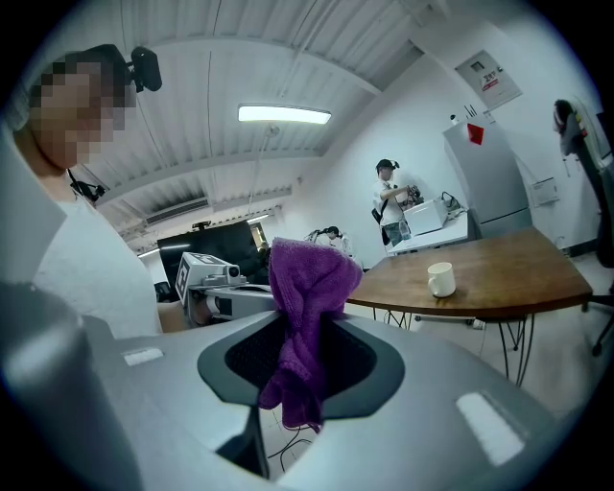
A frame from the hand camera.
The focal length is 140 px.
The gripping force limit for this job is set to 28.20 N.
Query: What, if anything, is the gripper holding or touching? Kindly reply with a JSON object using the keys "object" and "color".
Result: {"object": "cloth", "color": "purple"}
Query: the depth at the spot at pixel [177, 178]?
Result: That's 6.8 ft.
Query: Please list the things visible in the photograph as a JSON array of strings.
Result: ["purple cloth", "gripper jaws", "white mug", "wooden table", "refrigerator", "person in a white shirt at left", "person standing in the background", "ceiling light", "wall poster", "dark screen", "cables"]
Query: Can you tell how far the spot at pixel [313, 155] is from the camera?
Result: I'd estimate 10.0 ft.
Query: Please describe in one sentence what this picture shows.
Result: A wide-angle view from a gripper shows a purple cloth in its jaws, a person in a white shirt close by on the left, and a room with a wooden table, a refrigerator and another person in the background.
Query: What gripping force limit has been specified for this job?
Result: 28.20 N
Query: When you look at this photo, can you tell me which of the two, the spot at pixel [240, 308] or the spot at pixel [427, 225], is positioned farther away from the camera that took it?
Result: The spot at pixel [427, 225] lies farther out.
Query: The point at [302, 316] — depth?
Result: The depth is 0.3 ft.
